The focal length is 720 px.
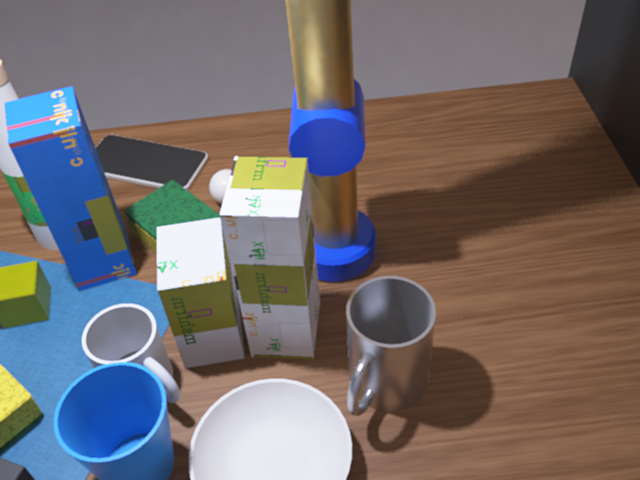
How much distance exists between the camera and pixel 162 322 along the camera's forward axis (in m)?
0.753

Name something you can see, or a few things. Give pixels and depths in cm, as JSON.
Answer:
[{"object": "cup", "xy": [117, 423], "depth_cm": 64.5}]

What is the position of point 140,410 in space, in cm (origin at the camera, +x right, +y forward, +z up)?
(-16.1, 64.1, -15.2)

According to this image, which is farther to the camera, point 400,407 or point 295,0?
point 400,407

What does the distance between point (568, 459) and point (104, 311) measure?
439 millimetres

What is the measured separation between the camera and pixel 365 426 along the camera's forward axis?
660 mm

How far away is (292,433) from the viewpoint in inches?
25.79

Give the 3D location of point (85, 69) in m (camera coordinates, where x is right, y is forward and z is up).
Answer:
(-0.723, 2.209, 0.526)

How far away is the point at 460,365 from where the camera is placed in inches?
27.52

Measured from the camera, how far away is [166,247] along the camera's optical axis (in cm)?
65.6

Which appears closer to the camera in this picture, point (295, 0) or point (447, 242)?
point (295, 0)

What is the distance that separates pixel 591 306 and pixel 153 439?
1.492 ft

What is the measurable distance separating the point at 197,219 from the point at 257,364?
0.619 ft

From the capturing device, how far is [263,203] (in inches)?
22.63

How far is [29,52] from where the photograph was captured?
2.293 metres

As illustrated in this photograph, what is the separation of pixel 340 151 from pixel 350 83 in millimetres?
62

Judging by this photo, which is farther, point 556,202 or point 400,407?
point 556,202

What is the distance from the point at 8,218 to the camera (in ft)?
2.869
